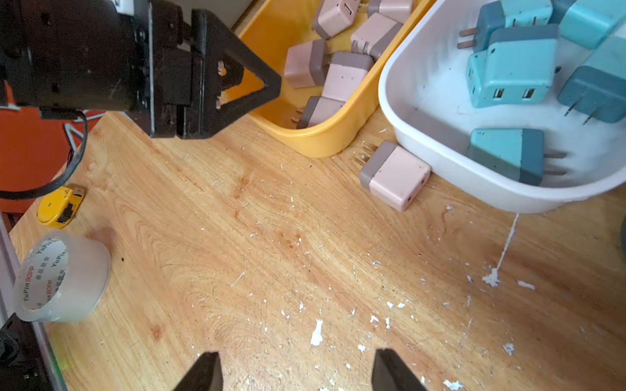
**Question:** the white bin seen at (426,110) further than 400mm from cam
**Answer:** no

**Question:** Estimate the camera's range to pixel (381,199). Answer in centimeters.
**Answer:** About 26.5cm.

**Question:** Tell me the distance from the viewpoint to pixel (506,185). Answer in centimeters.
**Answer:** It's 17.9cm away.

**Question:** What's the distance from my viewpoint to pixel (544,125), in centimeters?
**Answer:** I'd estimate 24.4cm.

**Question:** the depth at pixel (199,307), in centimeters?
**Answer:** I'd say 28.1cm.

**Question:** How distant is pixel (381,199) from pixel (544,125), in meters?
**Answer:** roughly 0.139m

